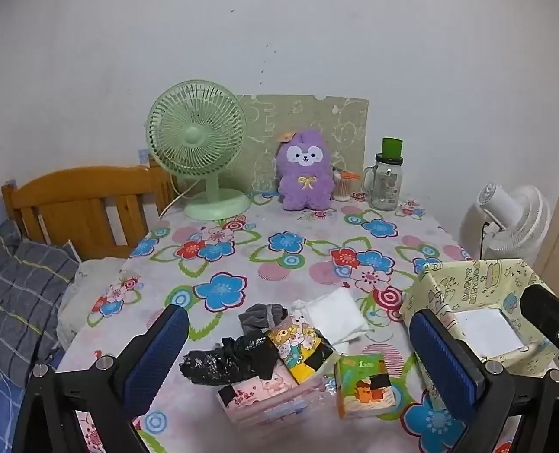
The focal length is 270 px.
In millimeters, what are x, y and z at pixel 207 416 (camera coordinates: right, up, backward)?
(-78, -195, -217)

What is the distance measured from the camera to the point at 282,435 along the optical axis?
200 mm

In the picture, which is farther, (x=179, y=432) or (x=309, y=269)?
(x=309, y=269)

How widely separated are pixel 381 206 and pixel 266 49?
52.4 cm

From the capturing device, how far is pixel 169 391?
24.0 centimetres

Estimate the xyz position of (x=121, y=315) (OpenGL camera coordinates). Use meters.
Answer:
(-0.244, -0.133, -0.341)

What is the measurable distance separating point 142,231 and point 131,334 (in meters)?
0.571

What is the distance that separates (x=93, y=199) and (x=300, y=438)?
0.909m

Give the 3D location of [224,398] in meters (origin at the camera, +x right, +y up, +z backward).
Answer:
(-0.060, -0.179, -0.233)

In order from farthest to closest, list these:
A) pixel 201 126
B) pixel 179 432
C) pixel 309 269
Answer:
pixel 201 126, pixel 309 269, pixel 179 432

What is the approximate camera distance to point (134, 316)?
1.121 feet

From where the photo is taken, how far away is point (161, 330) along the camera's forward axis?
0.280ft

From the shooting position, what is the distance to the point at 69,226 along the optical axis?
2.581 ft

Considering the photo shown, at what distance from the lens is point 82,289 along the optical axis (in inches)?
19.75

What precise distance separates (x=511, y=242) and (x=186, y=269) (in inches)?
35.34

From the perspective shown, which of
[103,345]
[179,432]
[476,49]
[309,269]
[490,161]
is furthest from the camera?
[490,161]

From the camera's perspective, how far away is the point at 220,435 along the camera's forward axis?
19.8 cm

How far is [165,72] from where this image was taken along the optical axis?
61.4cm

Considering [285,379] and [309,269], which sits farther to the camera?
[309,269]

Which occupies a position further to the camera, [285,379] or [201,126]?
[201,126]

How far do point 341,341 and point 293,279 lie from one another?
0.157 metres

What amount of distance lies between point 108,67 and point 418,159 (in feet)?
3.321

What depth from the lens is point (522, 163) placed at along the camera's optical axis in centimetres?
70.5
